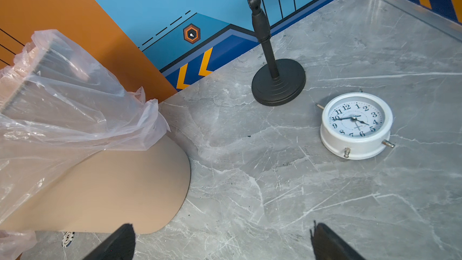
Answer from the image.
Compared with the jaws, the white clock located at (356,124) is off to the right.
The estimated depth of the white clock located at (356,124) from the camera is 25.6 centimetres.
